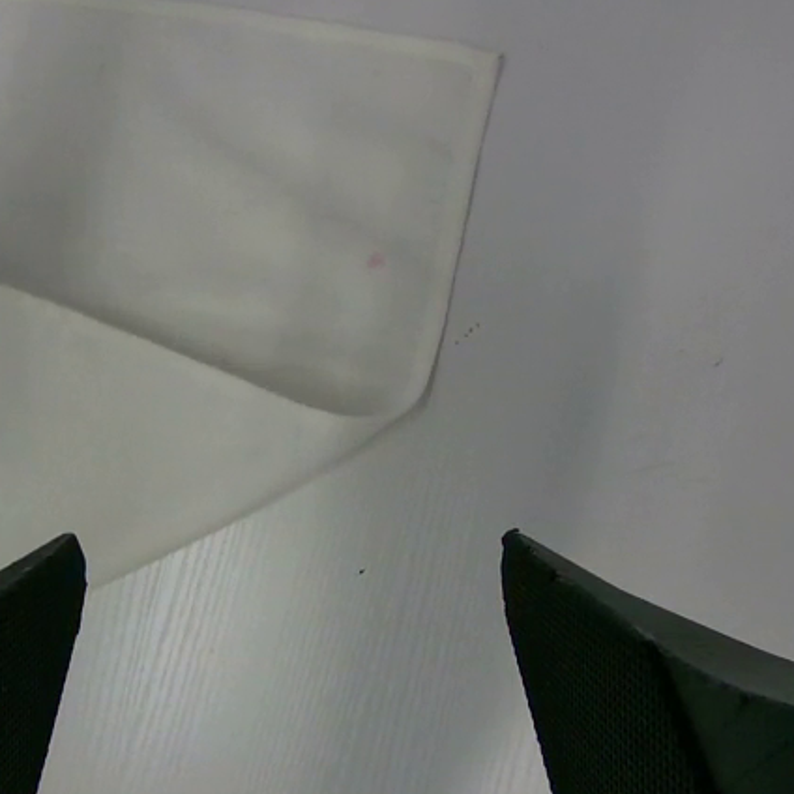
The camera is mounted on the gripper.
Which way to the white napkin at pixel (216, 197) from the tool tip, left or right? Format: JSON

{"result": "left"}

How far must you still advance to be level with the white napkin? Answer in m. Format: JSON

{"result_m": 0.250}

